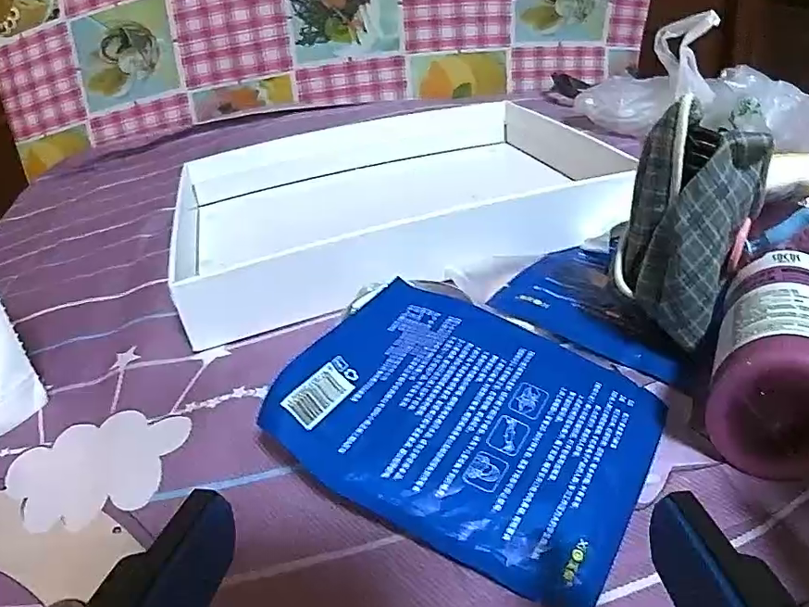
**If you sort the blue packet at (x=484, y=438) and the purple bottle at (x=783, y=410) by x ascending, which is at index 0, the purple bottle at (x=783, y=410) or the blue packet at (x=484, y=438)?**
the blue packet

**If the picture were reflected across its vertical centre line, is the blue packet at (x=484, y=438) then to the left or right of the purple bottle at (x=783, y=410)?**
right

